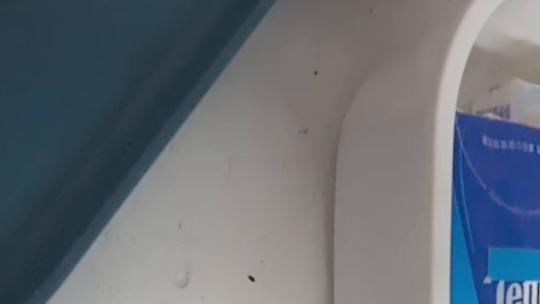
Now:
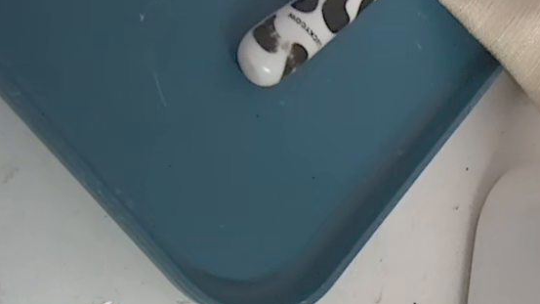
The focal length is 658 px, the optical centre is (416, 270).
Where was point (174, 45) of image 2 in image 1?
out of view
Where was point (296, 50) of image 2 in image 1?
out of view
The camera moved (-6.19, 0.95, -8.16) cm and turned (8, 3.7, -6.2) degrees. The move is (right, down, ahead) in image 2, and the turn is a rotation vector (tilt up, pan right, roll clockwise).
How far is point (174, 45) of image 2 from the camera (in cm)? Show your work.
Same point in image 1: out of view, so can't triangulate
Depth ≈ 19.5 cm
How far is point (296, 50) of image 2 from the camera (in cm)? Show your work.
Same point in image 1: out of view, so can't triangulate
Depth ≈ 21.0 cm
